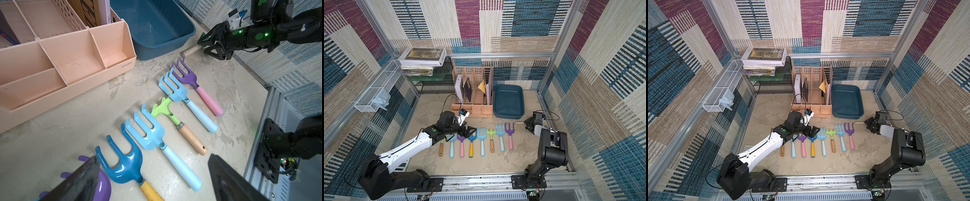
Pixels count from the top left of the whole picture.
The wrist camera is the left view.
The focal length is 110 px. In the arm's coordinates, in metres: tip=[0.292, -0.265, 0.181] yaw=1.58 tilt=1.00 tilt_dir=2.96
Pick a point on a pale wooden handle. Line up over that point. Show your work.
Pale wooden handle: pixel (190, 50)
Where the gripper would land: (133, 162)
Gap right in the image ≈ 0.176 m
Gap up in the image ≈ 0.342 m
Image right, in the arm's axes = (cos(yaw), sin(yaw)) = (cos(1.58), sin(1.58)) = (-0.009, 1.000)
Image up, in the arm's axes = (-sin(yaw), cos(yaw)) = (-1.000, -0.009)
Move = gap right * image right + gap up * image up = 0.176 * (-0.009, 1.000) + 0.342 * (-1.000, -0.009) = (-0.344, 0.173) m
Target = tip + move = (0.292, -0.265) + (-0.344, 0.173) = (-0.052, -0.092) m
Distance to move = sqrt((-0.344)^2 + 0.173^2) = 0.385 m
Already lined up (within 0.02 m)? 0.385 >= 0.02, so no
